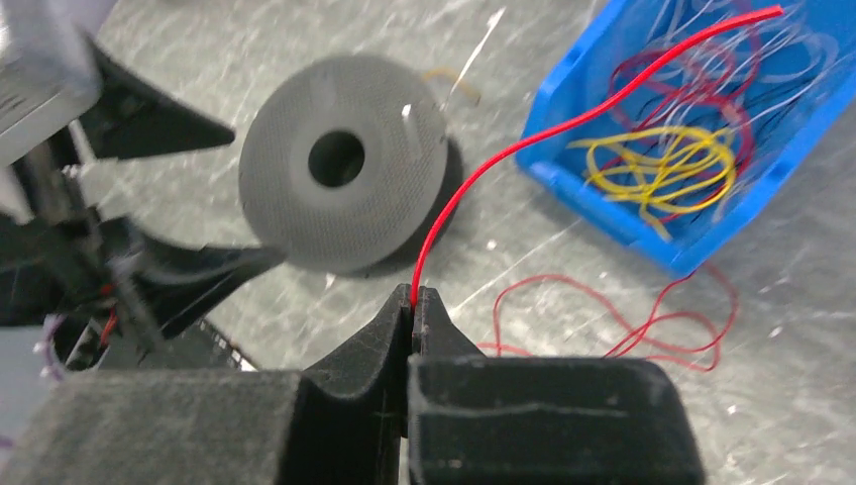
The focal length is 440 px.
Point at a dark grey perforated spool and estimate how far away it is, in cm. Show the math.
Position in the image: (346, 100)
Edge pixels: (289, 259), (408, 68)
Span in pixels = √((408 - 289)² + (259 - 68)²) = 225 px
Physical span ≈ 19.3 cm
Distance from the camera = focal length · physical span / span in pixels = 440 · 19.3 / 225 = 37.7 cm
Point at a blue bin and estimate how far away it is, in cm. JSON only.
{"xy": [571, 91], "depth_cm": 31.4}
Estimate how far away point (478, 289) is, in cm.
39.3
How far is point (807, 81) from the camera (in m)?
0.335
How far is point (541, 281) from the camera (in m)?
0.380
